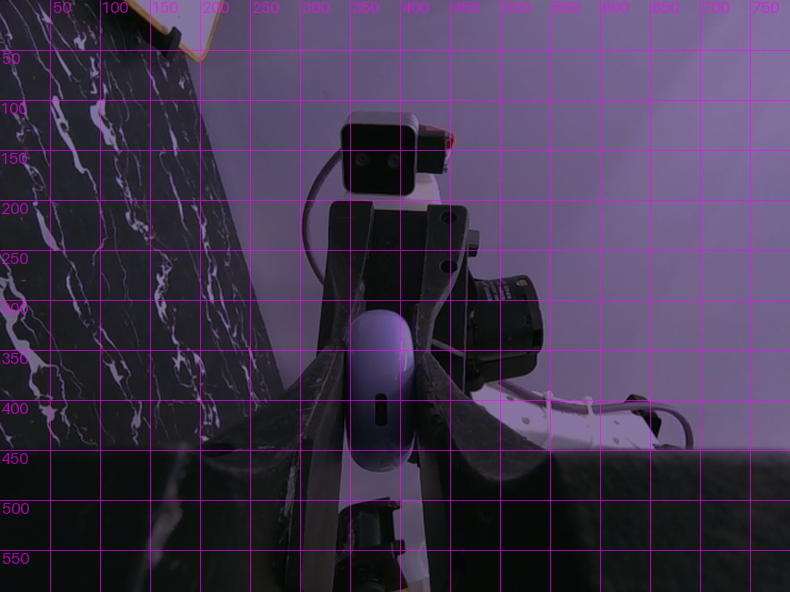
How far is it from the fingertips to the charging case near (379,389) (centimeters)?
1.9 cm

